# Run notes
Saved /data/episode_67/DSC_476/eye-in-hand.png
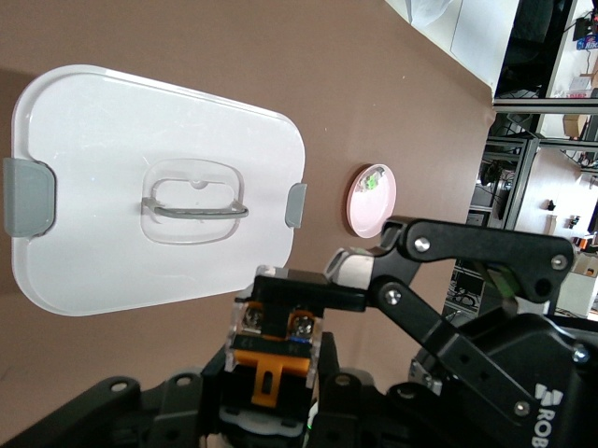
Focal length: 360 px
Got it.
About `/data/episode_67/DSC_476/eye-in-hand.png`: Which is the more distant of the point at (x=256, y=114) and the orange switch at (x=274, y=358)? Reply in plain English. That would be the point at (x=256, y=114).
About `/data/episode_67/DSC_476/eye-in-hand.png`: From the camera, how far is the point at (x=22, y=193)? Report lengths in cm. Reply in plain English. 29.6 centimeters or so.
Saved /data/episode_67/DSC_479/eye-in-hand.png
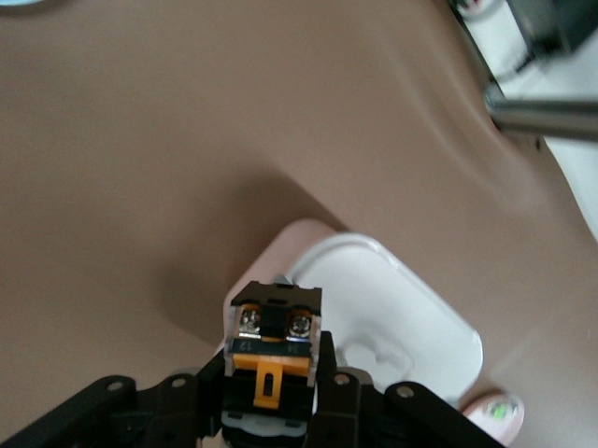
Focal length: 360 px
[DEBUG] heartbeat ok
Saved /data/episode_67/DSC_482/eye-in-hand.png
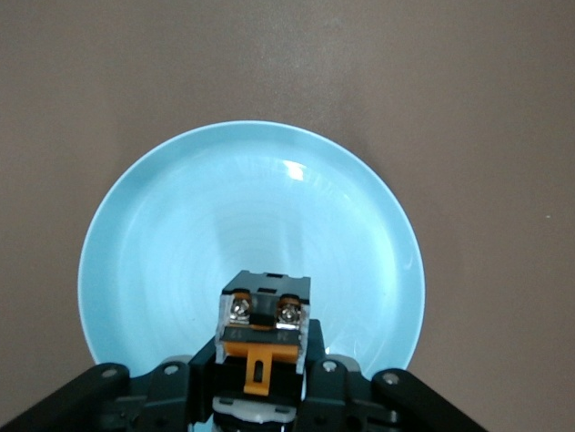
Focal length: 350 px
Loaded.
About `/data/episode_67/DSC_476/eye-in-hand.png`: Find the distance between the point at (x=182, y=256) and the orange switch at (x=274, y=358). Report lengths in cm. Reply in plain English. That's roughly 33.0 centimeters.
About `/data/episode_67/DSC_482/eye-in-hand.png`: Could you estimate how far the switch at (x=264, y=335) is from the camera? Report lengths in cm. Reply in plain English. 11.5 centimeters, roughly.
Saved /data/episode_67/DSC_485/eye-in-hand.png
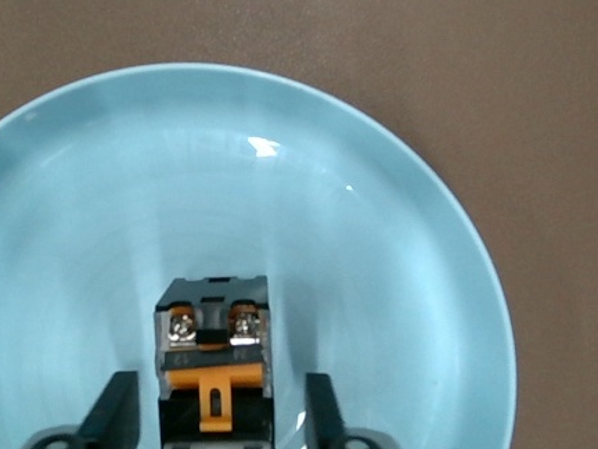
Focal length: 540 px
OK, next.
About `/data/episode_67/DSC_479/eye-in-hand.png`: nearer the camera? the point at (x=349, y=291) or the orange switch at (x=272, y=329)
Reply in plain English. The orange switch at (x=272, y=329) is nearer.
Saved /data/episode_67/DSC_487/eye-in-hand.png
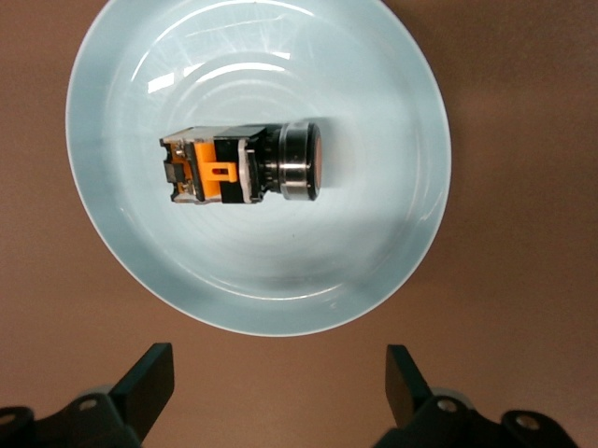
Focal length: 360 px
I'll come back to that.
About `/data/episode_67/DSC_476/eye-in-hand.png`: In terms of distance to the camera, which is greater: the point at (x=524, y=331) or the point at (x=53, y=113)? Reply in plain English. The point at (x=53, y=113), by depth.
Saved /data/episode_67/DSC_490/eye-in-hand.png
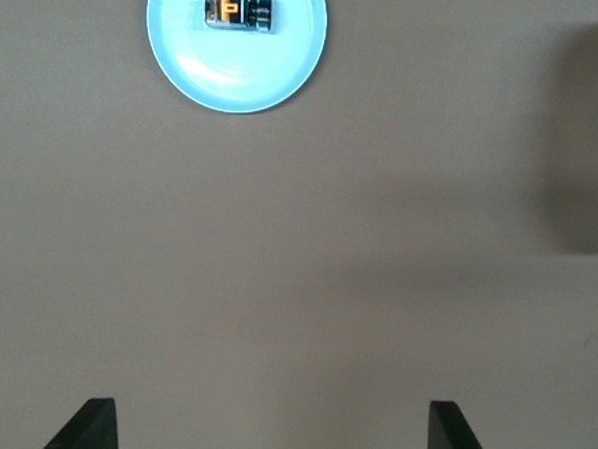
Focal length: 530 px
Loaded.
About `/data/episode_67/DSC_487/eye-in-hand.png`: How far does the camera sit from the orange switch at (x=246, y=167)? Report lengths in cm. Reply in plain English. Looks like 14.9 centimeters.
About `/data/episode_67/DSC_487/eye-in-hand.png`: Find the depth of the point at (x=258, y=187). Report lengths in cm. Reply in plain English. 15.3 centimeters from the camera.
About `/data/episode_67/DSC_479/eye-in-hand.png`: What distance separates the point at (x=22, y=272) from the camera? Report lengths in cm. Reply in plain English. It's about 42.2 centimeters away.
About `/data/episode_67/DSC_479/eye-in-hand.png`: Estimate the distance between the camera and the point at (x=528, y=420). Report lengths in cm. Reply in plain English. I'd estimate 86.0 centimeters.
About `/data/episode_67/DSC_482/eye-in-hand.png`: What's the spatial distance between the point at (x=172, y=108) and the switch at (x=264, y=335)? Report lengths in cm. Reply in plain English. Roughly 14.0 centimeters in a straight line.
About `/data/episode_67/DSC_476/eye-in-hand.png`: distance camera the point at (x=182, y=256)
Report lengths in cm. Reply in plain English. Its depth is about 41.6 centimeters.
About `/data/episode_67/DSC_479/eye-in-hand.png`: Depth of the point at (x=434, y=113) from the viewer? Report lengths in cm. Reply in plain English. 51.1 centimeters or so.
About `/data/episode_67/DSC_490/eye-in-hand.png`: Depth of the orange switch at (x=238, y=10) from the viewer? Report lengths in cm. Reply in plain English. 52.7 centimeters from the camera.
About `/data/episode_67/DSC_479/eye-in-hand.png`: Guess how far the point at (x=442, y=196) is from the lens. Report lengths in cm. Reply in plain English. Depth: 56.3 centimeters.
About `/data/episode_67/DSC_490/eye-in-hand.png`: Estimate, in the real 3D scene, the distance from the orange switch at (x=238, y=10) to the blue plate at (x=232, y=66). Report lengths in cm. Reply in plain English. They're about 6.2 centimeters apart.
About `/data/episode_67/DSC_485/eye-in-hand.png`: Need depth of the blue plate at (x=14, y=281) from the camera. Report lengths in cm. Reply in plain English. Close to 15.9 centimeters.
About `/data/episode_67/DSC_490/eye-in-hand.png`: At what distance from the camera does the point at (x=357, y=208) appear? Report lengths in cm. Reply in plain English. Around 60.4 centimeters.
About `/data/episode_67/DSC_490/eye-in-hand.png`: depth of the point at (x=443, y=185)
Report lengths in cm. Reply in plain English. About 60.1 centimeters.
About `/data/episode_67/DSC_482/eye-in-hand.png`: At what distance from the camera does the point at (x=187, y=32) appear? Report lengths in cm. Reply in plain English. 19.3 centimeters, roughly.
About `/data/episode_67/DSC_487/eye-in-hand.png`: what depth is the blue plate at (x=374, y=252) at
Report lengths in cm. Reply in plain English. It's about 19.4 centimeters away.
